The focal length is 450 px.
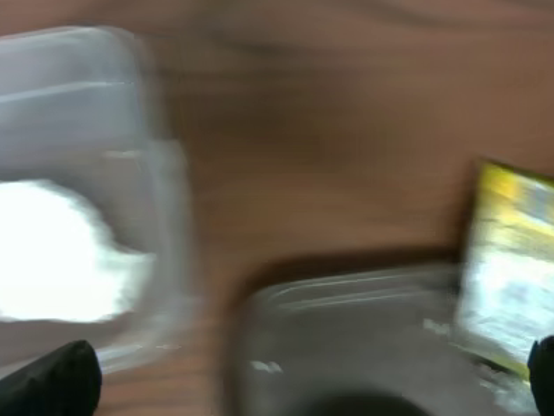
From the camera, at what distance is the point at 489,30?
11.53 inches

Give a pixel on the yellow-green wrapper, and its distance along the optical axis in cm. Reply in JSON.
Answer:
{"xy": [529, 264], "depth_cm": 22.3}

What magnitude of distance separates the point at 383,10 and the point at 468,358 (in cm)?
22.6

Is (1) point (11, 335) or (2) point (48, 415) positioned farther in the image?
(1) point (11, 335)

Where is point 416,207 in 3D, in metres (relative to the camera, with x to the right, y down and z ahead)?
(0.085, 0.000, 0.268)

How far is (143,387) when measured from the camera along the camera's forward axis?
251 mm

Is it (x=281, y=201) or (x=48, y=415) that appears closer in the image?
(x=48, y=415)

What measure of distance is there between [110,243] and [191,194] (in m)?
0.05

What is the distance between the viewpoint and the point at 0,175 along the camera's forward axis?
27.7 centimetres

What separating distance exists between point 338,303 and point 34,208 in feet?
0.55

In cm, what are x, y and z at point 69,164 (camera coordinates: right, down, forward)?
(-12.2, -2.6, 27.7)

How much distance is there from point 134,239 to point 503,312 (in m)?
0.20

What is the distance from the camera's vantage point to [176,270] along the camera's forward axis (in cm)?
26.4

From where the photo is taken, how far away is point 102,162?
0.28 m

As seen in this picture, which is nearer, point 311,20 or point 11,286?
point 11,286

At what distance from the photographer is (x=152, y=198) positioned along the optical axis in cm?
27.2

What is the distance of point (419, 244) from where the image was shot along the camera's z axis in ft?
0.86

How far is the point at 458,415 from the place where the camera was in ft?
0.79
